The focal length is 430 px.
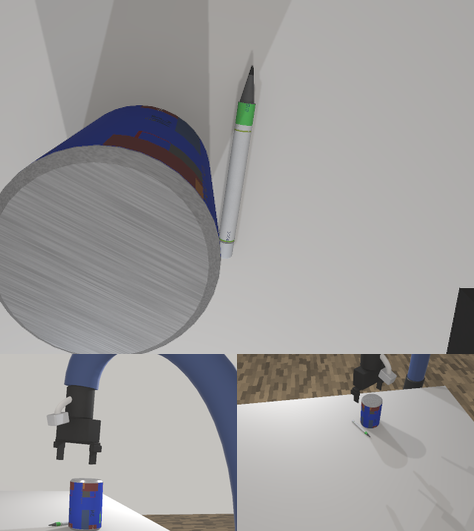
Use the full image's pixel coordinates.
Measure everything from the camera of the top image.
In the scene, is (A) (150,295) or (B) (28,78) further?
(B) (28,78)

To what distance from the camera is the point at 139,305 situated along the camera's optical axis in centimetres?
13.3

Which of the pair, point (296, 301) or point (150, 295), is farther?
point (296, 301)

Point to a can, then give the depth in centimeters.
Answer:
(109,236), 12.5 centimeters

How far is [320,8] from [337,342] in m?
0.202

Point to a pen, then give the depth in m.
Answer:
(237,167), 0.228 m

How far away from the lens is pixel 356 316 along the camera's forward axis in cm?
27.2

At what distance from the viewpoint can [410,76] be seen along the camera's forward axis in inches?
9.15

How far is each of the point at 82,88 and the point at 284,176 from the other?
11.9 centimetres

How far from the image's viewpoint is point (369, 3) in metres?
0.220

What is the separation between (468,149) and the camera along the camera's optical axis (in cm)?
24.8

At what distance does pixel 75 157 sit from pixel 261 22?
0.444 feet

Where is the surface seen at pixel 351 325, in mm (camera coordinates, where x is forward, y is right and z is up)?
(274, 72, -94)

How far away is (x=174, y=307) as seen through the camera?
5.28 inches

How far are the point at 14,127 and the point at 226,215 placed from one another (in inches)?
4.87

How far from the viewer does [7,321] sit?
0.251m

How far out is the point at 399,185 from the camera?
0.250 meters

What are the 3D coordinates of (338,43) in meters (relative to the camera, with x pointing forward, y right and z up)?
(0.224, 0.053, 0.069)

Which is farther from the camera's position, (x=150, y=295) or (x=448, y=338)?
(x=448, y=338)
